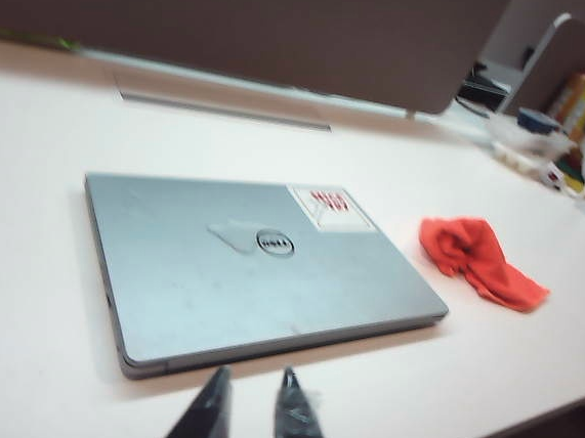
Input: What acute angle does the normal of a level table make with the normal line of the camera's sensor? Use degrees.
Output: about 59 deg
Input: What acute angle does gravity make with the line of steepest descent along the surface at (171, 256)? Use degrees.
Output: about 90 deg
